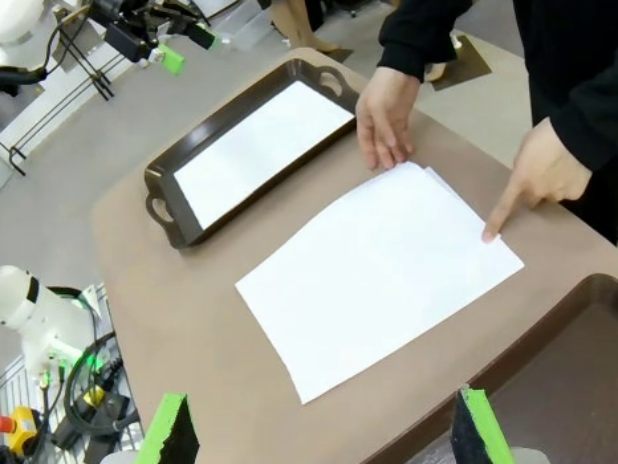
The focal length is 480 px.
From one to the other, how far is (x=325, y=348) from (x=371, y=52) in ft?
7.433

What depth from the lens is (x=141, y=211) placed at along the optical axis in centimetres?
89.6

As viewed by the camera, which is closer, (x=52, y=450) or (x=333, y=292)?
(x=333, y=292)

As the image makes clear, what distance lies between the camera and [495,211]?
1.723ft

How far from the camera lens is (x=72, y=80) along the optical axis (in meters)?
4.096

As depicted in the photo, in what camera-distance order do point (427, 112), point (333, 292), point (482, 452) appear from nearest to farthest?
point (482, 452), point (333, 292), point (427, 112)

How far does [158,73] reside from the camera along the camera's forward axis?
150.17 inches

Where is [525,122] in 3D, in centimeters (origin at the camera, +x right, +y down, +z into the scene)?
(87.3, -45.2, 177.5)

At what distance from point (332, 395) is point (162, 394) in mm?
252

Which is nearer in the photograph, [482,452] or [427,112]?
[482,452]

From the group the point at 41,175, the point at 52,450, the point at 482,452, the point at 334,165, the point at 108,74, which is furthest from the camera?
the point at 108,74

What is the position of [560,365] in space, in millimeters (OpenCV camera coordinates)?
(249, 129, 416)

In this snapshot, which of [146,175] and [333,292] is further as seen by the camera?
[146,175]

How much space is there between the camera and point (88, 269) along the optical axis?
254.2 cm

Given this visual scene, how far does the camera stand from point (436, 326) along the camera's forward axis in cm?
50.7

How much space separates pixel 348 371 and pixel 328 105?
0.487 metres

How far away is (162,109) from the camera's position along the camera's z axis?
3.332 meters

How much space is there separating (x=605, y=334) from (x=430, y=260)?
22.5cm

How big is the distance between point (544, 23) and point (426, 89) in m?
1.636

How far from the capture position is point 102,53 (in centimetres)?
405.8

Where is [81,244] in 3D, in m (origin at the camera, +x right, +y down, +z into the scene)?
(-1.402, 0.064, 2.732)

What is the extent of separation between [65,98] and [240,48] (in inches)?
79.38

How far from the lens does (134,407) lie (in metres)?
0.783
